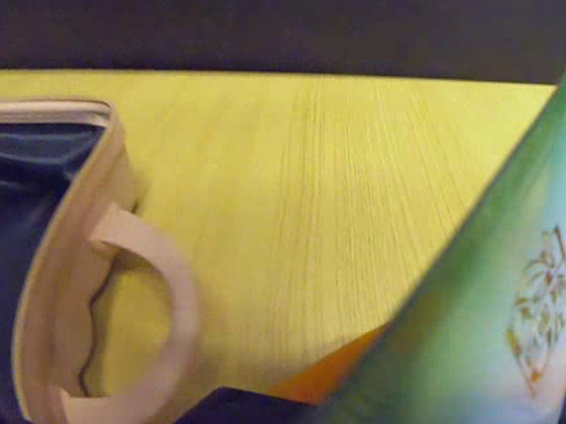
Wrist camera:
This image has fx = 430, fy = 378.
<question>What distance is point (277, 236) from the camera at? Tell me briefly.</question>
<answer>Close to 26.2 cm.</answer>
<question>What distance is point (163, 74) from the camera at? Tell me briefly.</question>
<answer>Close to 43.6 cm.</answer>
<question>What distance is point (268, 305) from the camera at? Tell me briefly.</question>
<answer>Close to 22.5 cm.</answer>
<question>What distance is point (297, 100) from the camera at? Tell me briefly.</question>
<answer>Close to 39.0 cm.</answer>
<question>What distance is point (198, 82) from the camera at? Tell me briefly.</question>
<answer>Close to 42.3 cm.</answer>
